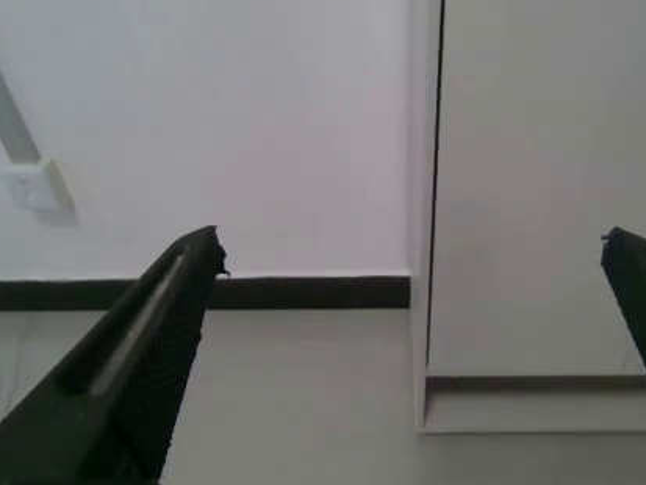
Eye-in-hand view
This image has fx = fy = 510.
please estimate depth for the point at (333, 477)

It's roughly 23.8 inches from the lens.

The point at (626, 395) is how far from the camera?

Roughly 24.7 inches.

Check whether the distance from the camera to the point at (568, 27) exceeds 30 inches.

No

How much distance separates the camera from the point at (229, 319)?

31.3 inches.

